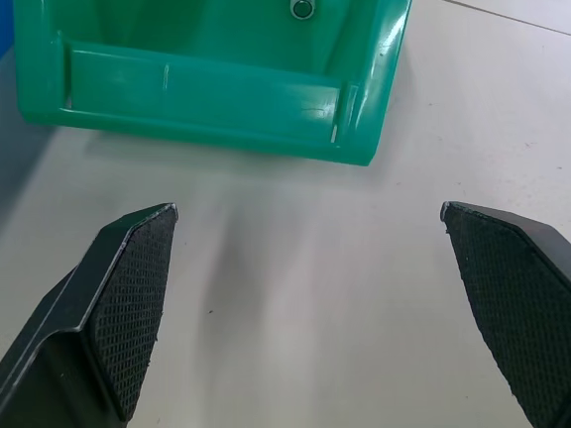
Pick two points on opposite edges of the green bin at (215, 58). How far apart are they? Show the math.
Actual size ≈ 12.5 cm
Edge pixels: (16, 58), (397, 58)
Apparent size = 397 - 16 = 381 px
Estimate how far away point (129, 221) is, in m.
0.08
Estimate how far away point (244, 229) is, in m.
0.15
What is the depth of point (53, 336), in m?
0.06
